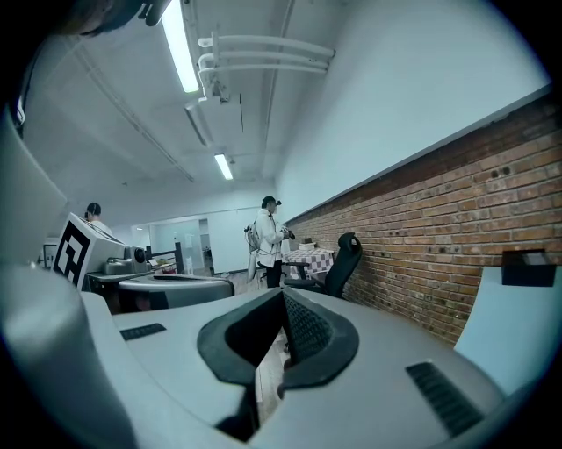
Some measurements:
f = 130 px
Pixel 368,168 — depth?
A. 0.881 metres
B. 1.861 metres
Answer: A
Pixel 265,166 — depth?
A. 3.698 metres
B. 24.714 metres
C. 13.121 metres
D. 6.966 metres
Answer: A
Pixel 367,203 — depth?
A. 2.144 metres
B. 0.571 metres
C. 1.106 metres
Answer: C
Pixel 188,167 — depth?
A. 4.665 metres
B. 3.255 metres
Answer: B
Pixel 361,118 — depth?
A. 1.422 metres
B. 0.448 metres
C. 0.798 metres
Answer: C
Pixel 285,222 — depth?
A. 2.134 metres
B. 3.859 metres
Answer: B
